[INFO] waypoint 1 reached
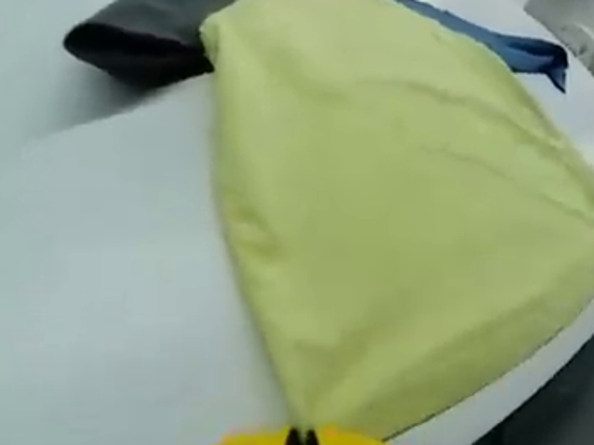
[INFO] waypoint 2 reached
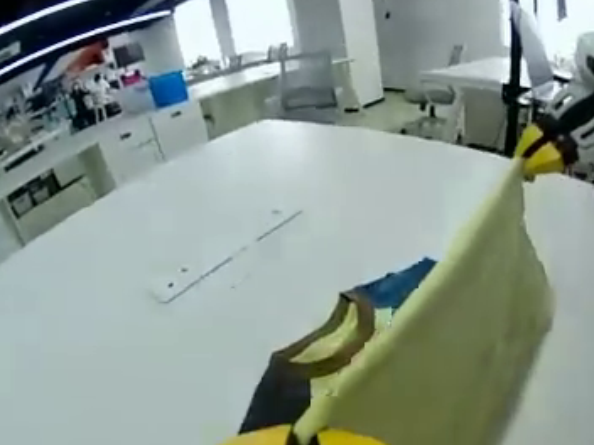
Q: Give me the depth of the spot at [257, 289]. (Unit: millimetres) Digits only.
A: 471
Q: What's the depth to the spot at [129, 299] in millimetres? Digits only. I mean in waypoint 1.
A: 134
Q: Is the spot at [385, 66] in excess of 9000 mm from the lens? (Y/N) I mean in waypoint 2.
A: N
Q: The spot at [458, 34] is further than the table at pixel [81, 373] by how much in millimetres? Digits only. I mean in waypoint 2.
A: 3736
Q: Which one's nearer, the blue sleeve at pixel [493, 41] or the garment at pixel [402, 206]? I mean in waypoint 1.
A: garment
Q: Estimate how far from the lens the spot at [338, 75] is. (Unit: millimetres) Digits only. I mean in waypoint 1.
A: 239
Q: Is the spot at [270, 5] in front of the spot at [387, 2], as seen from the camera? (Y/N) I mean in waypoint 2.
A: N
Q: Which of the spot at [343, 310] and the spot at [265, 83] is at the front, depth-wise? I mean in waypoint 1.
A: spot at [343, 310]
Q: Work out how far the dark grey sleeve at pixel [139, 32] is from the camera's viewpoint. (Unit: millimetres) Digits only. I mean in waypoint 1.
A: 181
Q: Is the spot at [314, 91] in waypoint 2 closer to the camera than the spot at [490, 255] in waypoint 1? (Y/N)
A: N
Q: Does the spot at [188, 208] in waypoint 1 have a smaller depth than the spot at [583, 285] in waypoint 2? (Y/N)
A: Y
